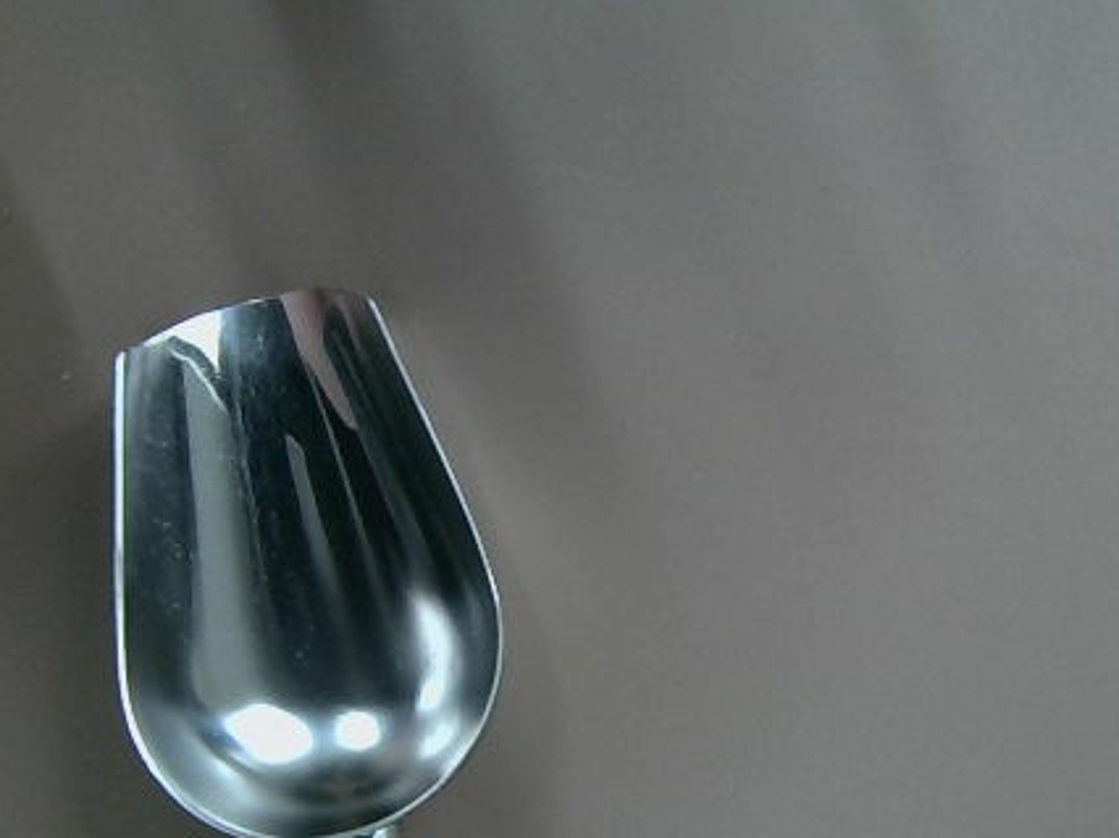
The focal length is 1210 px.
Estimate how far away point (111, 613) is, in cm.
34.7
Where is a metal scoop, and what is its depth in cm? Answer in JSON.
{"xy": [298, 587], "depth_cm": 32.6}
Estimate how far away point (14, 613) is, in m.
0.346
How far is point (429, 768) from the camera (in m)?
0.313
